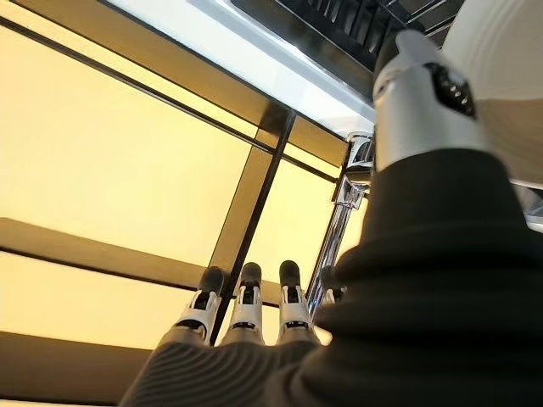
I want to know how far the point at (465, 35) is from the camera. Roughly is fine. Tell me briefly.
The depth of the point at (465, 35) is 21 centimeters.
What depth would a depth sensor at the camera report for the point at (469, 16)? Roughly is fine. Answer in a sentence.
The photo places the point at (469, 16) at a depth of 21 centimeters.
